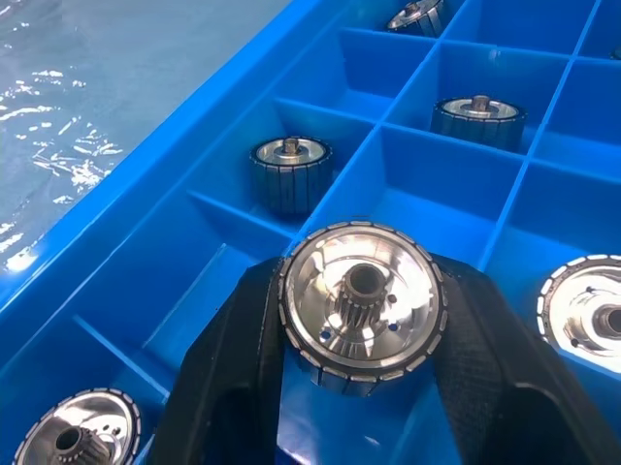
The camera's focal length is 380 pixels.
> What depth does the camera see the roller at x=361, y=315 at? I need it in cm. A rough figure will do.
8cm
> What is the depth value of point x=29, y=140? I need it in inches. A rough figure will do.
10in
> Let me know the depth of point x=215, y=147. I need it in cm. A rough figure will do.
14cm
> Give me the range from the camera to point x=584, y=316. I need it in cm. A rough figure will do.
11cm
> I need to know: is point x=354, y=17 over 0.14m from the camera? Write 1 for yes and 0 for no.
1
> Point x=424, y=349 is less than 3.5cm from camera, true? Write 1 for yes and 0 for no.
0
